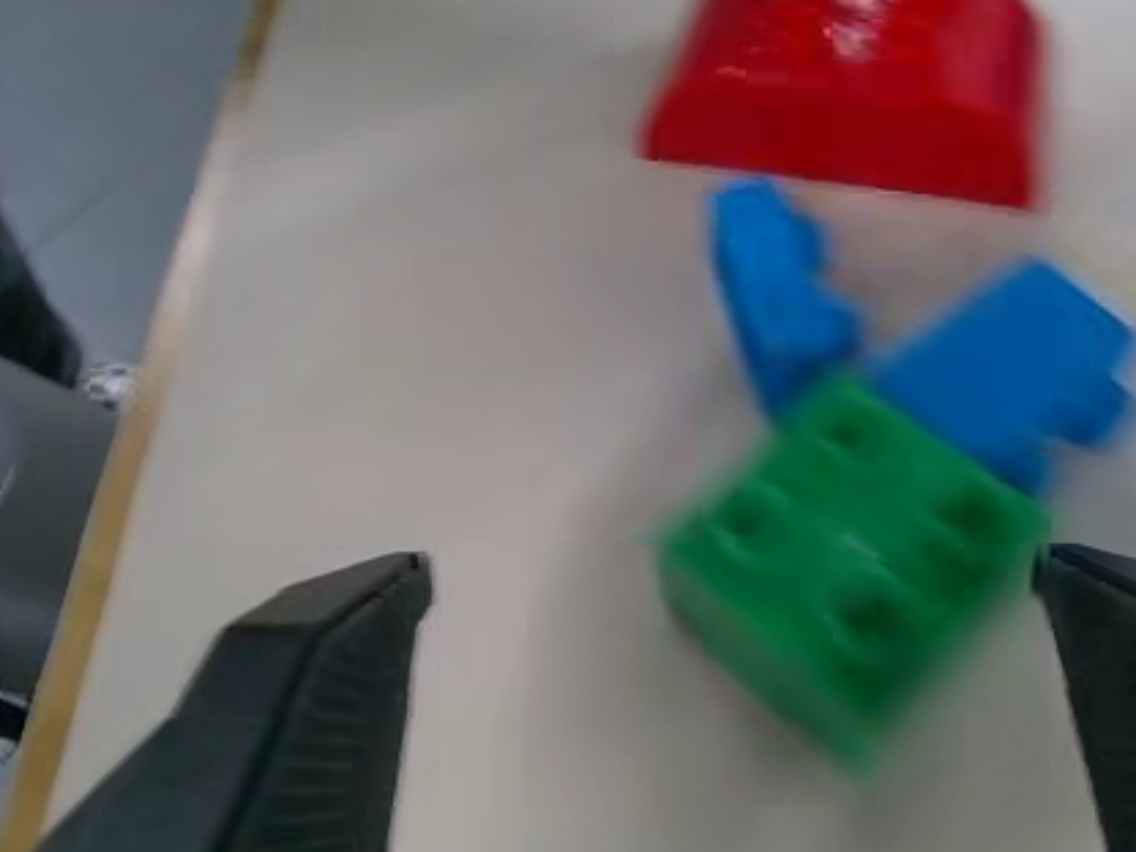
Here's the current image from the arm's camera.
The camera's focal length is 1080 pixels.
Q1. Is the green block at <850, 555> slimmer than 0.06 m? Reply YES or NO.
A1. YES

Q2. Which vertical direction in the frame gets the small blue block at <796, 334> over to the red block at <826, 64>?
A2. up

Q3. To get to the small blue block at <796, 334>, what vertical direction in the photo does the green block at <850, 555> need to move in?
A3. up

